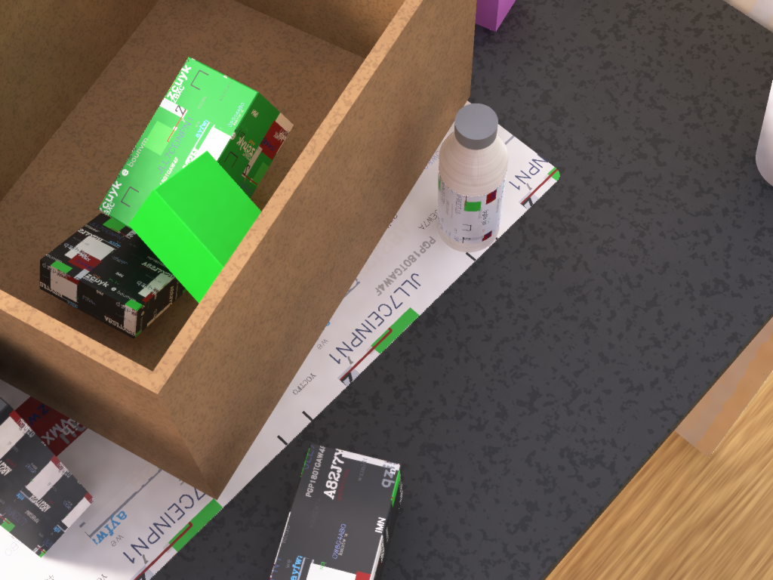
Query: Does the bottle at pixel (472, 180) fit in 8 centimetres of space side to side? Reply YES or NO.
Result: YES.
